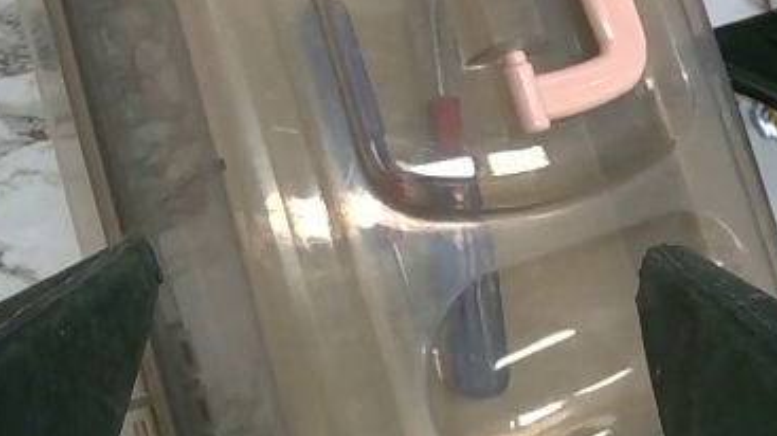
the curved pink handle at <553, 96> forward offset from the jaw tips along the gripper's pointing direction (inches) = 3.8
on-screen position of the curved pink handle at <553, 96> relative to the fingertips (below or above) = above
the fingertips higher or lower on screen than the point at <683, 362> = higher
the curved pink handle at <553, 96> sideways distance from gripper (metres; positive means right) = 0.042
